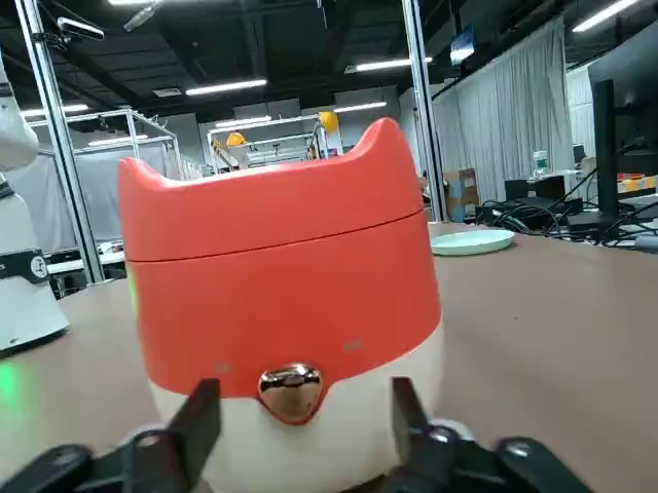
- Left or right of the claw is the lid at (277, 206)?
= left
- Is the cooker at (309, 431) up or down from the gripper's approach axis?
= down
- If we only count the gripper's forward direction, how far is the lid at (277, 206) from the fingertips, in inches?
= 0.4
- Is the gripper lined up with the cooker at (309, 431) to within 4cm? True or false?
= True
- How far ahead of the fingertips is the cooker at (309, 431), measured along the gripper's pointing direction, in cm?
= 1.4
